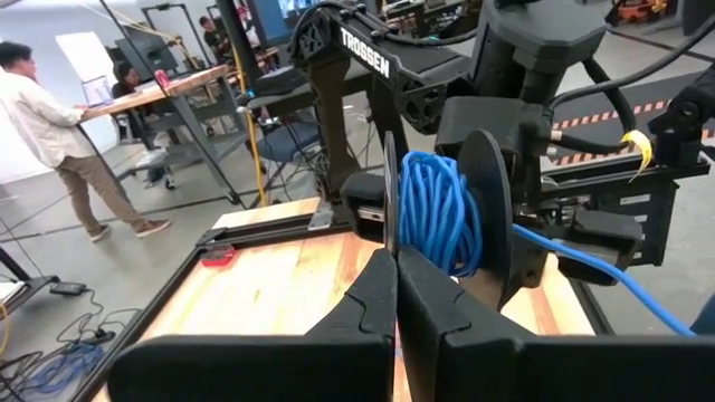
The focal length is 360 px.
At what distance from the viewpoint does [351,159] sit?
2.276 ft

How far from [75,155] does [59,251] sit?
3.589ft

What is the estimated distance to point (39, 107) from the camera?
2395 millimetres

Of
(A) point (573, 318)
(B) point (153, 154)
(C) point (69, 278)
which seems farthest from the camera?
(B) point (153, 154)

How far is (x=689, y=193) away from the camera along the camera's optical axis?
1.786 m

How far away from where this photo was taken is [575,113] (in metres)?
2.749

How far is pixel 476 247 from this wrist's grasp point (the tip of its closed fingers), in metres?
0.030

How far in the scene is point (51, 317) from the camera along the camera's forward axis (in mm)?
2275

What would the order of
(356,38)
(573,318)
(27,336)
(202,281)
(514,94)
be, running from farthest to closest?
(27,336) → (202,281) → (573,318) → (356,38) → (514,94)

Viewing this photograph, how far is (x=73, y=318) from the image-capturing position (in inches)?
86.29

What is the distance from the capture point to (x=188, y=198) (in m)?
3.428

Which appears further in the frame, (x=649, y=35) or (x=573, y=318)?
(x=649, y=35)

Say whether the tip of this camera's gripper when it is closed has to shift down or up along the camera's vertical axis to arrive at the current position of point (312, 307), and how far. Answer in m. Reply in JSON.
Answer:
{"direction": "down", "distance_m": 0.155}

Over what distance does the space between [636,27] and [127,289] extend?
18.425 feet

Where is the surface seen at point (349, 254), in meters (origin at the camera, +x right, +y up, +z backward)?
(-0.022, -0.097, -0.706)

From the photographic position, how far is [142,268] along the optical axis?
8.228 ft

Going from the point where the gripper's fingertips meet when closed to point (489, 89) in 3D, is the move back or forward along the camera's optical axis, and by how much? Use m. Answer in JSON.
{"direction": "forward", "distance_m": 0.151}

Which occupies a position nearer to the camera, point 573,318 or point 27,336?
point 573,318

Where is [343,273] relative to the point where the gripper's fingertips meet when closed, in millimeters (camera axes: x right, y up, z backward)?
(-41, -107, -554)

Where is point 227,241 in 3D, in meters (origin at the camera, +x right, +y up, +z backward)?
(-0.315, -0.088, -0.854)

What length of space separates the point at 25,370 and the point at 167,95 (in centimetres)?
185.3

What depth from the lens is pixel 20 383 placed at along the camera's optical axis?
1.809 m

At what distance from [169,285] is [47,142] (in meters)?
2.575

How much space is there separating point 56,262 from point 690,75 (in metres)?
5.295

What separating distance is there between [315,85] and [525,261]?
426mm

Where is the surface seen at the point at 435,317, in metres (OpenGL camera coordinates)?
(0.013, -0.020, -0.065)

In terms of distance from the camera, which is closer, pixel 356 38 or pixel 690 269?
pixel 356 38
